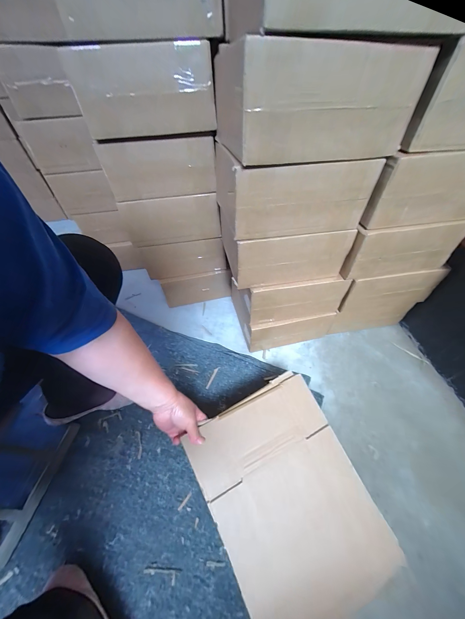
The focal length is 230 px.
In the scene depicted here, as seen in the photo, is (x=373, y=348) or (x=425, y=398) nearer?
(x=425, y=398)

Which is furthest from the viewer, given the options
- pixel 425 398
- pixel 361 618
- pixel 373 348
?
pixel 373 348

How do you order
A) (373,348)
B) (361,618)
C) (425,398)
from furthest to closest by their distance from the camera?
(373,348), (425,398), (361,618)

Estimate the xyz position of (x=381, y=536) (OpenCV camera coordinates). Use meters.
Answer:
(0.285, 0.434, 0.430)

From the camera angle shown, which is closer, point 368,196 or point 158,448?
point 368,196

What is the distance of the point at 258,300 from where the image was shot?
0.557m

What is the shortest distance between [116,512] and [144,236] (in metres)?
0.662

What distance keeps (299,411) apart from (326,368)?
0.725 feet

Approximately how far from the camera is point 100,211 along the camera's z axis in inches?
31.24

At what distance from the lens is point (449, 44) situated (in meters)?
0.285

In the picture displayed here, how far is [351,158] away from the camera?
0.358 meters

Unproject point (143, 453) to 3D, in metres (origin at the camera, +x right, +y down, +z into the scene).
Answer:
(-0.212, 0.344, 0.536)

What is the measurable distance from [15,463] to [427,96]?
1032 millimetres

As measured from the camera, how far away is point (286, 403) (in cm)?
51.9

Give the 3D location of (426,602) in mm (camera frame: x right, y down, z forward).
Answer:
(349, 529, 406)

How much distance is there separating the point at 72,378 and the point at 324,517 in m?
0.589

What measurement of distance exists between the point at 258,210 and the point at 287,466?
513 millimetres

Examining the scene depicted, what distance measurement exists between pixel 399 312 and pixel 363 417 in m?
0.335

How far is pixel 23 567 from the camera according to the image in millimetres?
425

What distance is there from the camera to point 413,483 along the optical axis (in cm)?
51.3

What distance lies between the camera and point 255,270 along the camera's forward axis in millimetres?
502

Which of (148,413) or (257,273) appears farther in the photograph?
(148,413)

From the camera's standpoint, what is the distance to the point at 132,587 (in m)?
0.406
